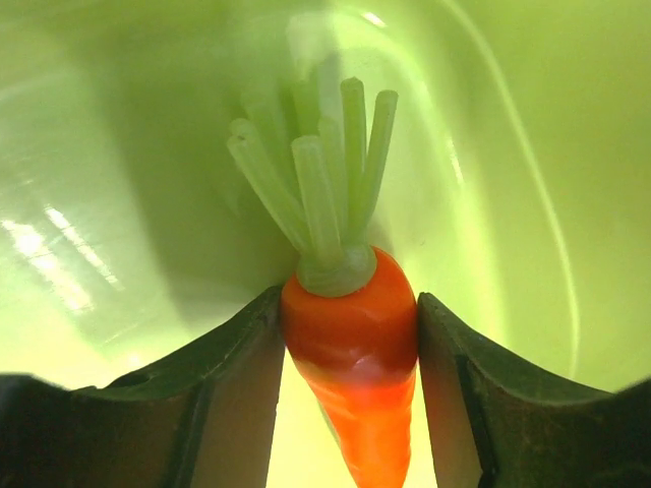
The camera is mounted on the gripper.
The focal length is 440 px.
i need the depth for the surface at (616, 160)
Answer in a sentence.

In camera coordinates, the surface at (616, 160) has a depth of 0.102 meters.

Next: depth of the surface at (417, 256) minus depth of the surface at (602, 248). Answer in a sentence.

The surface at (417, 256) sits deeper in the scene than the surface at (602, 248), by 0.042 meters.

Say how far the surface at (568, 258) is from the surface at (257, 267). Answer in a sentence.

distance from the surface at (568, 258) to the surface at (257, 267) is roughly 0.102 meters

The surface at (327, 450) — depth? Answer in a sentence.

Looking through the camera, the surface at (327, 450) is about 0.207 meters away.

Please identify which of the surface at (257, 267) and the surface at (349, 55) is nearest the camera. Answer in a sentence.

Checking the surface at (257, 267) against the surface at (349, 55), the one with less depth is the surface at (349, 55).

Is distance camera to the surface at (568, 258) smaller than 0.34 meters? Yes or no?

Yes.

